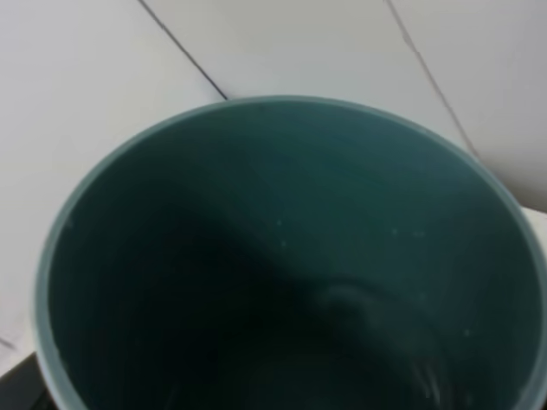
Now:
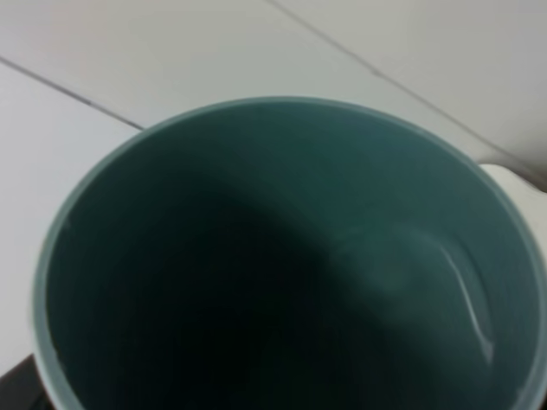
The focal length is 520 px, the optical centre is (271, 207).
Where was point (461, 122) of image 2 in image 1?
[455, 111]
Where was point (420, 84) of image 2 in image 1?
[439, 64]
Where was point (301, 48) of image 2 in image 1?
out of view
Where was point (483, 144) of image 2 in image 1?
[462, 138]
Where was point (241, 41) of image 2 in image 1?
out of view
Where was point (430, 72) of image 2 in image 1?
[454, 57]
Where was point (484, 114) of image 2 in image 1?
[477, 112]
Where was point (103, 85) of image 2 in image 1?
out of view
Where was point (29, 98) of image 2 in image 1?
out of view
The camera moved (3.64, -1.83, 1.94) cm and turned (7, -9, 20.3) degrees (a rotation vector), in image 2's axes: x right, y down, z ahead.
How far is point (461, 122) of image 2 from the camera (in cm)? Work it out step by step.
In image 1: (455, 111)
Lens distortion: small
With the camera's turn undone = (455, 111) rotated by (-7, 9, -20.3) degrees = (509, 96)
Parallax in x = 509 - 461 = 48 px
Pixels from centre = 509 - 271 = 238 px
Depth = (focal length * move right - pixels from centre * move ahead) / parallax = (520 * 3.64 - 238 * 1.94) / 48 = (1892.8 - 461.72) / 48 = 1431.08 / 48 = 29.8 cm
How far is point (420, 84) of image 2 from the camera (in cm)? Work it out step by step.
In image 1: (439, 64)
Lens distortion: small
With the camera's turn undone = (439, 64) rotated by (-7, 9, -20.3) degrees = (474, 59)
Parallax in x = 474 - 420 = 54 px
Pixels from centre = 474 - 271 = 203 px
Depth = (focal length * move right - pixels from centre * move ahead) / parallax = (520 * 3.64 - 203 * 1.94) / 54 = (1892.8 - 393.82) / 54 = 1498.98 / 54 = 27.8 cm
